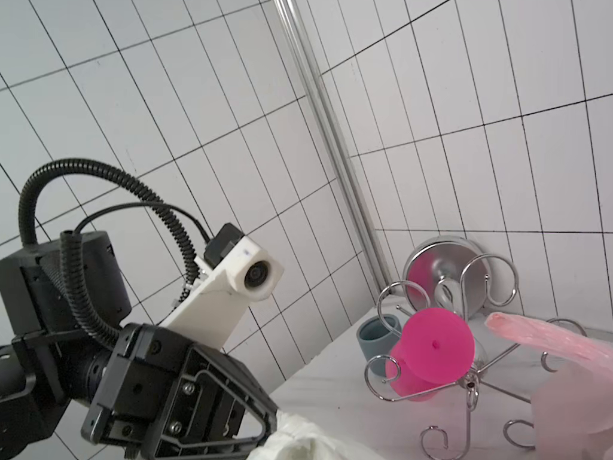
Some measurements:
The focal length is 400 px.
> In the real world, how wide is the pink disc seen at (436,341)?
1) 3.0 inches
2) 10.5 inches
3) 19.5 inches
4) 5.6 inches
1
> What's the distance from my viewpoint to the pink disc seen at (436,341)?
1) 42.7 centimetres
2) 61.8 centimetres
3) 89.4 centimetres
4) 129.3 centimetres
1
